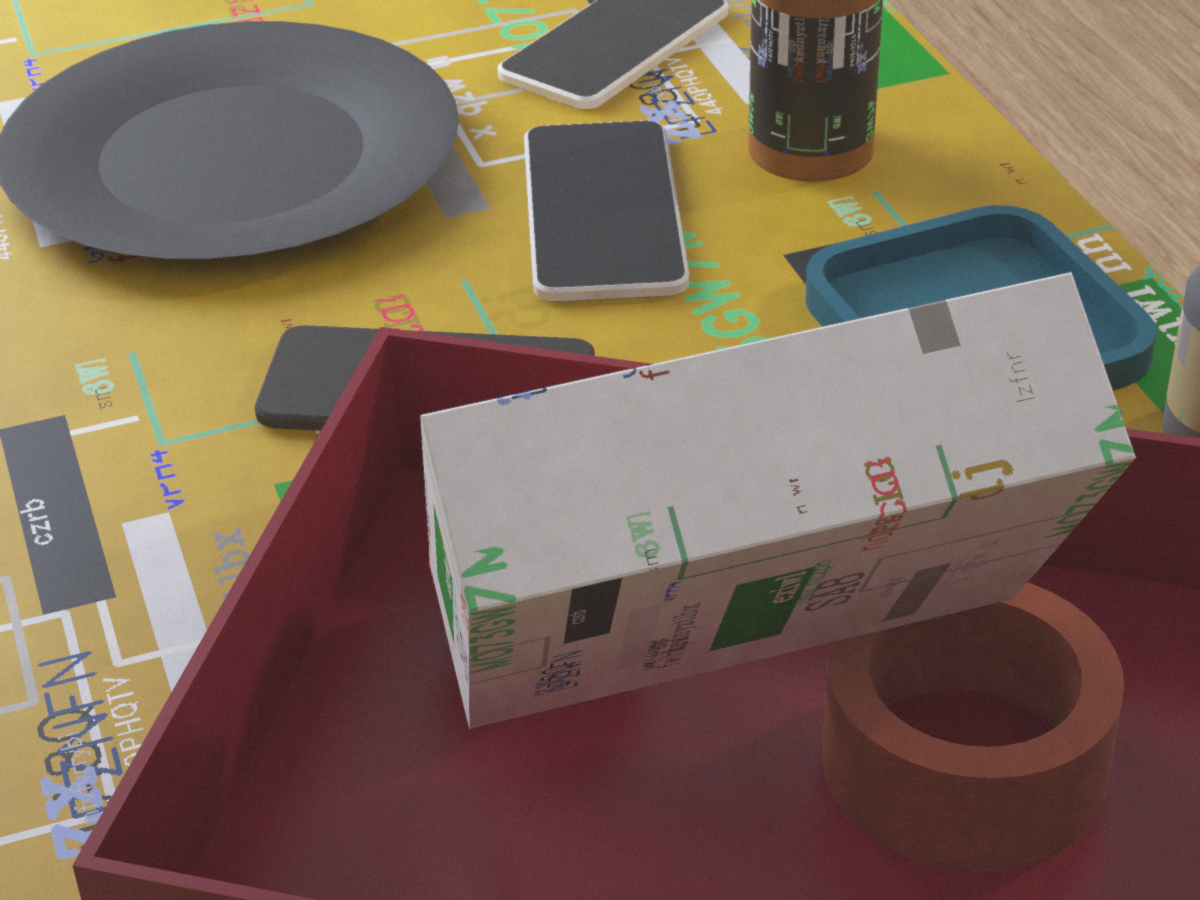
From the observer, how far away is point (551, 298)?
3.507 feet

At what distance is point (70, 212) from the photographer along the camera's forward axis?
111.9cm

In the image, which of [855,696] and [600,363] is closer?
[855,696]

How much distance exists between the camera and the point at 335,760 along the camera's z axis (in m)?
0.835

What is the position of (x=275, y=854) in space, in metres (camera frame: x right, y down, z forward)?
(-0.117, 0.145, 0.800)

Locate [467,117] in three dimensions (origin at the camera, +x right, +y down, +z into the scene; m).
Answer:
(-0.072, -0.181, 1.210)

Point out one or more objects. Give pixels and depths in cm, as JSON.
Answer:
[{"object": "phone", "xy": [603, 212], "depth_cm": 111.8}]

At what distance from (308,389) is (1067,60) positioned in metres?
1.893

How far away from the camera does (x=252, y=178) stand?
1158 millimetres

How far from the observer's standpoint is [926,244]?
1.089m

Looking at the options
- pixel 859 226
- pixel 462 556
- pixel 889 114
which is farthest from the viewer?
pixel 889 114

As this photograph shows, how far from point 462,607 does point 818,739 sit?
221mm

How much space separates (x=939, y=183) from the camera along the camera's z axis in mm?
1148

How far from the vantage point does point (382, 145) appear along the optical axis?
1174mm

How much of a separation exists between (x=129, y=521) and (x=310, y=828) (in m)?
0.202

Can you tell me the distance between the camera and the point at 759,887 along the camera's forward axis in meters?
0.783

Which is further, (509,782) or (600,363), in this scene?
(600,363)

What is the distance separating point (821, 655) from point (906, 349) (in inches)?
8.98
